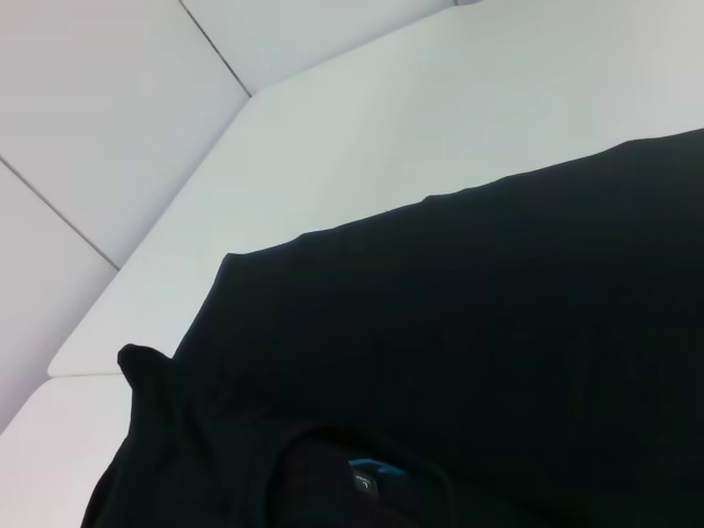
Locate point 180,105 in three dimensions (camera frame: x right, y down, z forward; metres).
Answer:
(-0.273, -0.248, 1.030)

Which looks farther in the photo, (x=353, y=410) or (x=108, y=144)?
(x=108, y=144)

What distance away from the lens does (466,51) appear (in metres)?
0.790

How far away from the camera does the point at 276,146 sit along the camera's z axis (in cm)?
91.4

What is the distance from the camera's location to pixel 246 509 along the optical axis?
0.445 metres

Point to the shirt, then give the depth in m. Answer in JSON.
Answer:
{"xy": [474, 351], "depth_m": 0.438}

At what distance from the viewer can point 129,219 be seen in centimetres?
95.0

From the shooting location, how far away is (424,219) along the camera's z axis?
57.9 centimetres

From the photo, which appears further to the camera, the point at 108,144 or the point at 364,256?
the point at 108,144

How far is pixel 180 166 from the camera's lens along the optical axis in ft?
3.353

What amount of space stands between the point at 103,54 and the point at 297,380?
64.4 centimetres

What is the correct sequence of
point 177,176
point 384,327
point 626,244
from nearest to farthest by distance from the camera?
1. point 626,244
2. point 384,327
3. point 177,176

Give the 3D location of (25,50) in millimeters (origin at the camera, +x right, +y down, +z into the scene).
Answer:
(-422, -275, 854)

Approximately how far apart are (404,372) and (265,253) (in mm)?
286

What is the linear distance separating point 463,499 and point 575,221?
212mm

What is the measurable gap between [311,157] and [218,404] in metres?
0.369

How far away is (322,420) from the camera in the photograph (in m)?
0.471

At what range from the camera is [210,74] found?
1.077m
